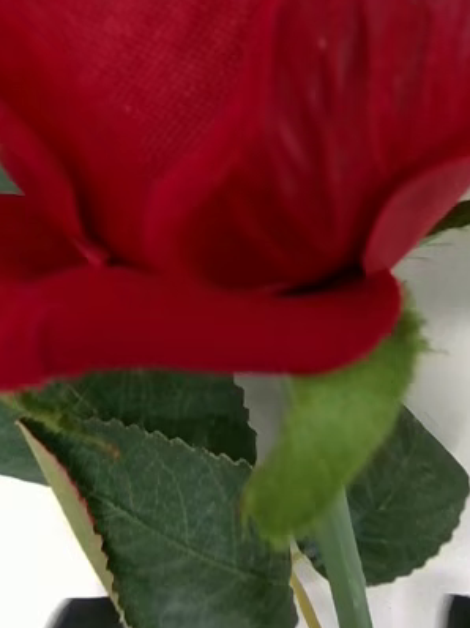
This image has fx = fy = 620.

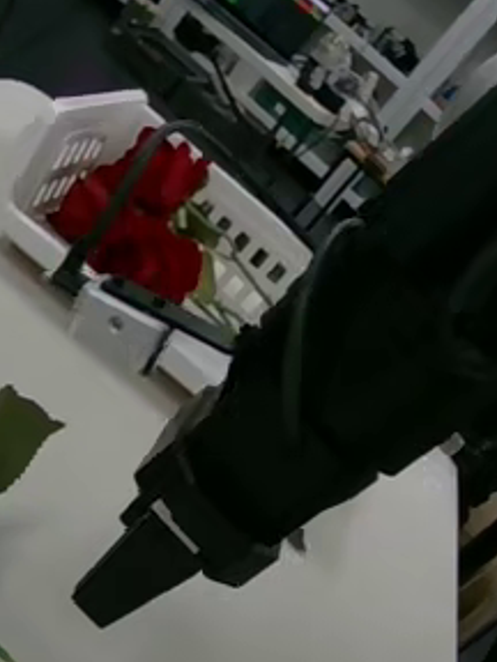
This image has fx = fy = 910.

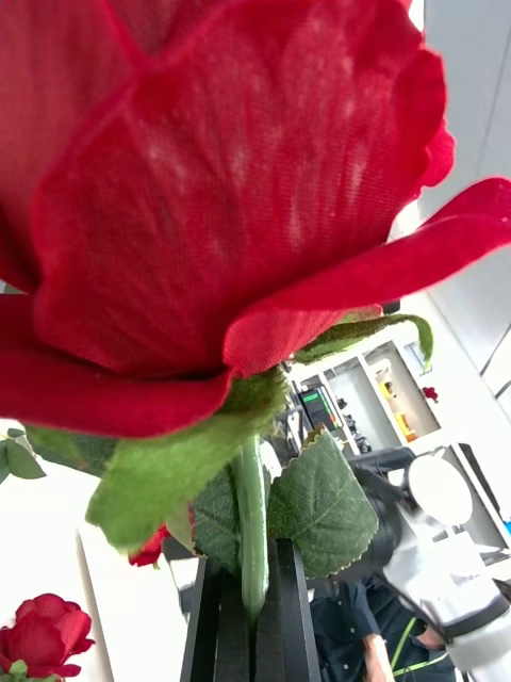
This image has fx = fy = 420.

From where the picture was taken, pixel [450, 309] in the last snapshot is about 553 cm away.
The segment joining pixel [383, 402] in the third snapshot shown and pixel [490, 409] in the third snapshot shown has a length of 131 cm.
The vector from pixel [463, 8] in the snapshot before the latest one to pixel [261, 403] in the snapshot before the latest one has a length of 547 cm.
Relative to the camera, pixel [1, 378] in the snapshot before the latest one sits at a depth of 61 cm.
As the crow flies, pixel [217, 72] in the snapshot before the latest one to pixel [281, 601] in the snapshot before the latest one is 466 cm.
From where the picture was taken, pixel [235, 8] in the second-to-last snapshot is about 337 cm away.
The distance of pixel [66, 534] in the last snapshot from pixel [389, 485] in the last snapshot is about 40 cm.
